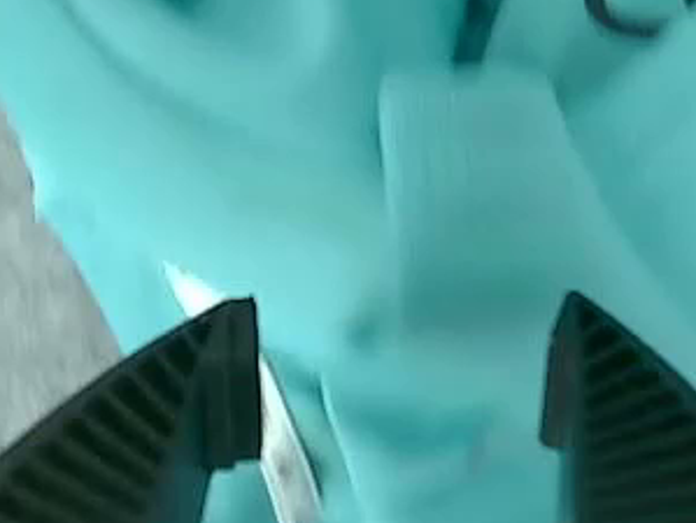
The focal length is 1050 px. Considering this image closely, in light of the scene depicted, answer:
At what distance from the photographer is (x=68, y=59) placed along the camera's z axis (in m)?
0.173

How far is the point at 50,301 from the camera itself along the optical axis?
0.779ft

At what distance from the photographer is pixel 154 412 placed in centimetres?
10.9

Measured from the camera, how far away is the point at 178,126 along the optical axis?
0.561 feet

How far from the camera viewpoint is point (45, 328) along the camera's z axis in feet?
0.784

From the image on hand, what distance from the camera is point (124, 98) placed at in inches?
6.75

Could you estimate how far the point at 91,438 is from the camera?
0.342ft
